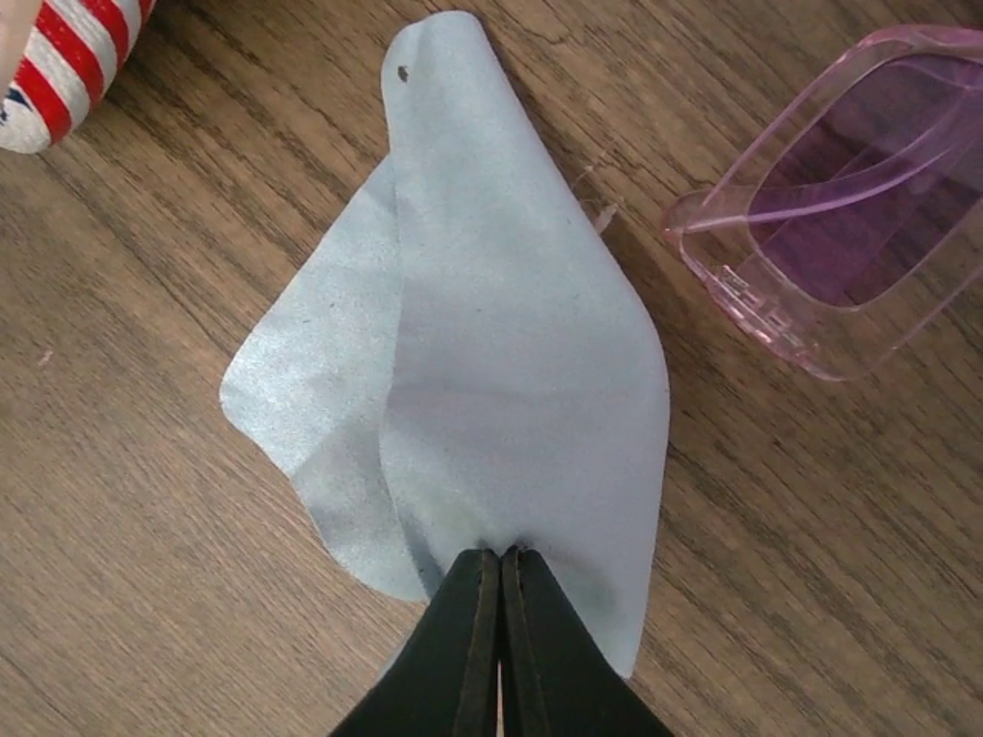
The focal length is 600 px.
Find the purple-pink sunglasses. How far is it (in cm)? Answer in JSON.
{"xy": [842, 200], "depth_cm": 12.6}
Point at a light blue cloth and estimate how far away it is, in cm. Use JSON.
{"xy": [492, 338], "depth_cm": 13.1}
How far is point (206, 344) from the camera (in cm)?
14.2
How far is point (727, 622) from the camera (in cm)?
14.3
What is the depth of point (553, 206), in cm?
12.8
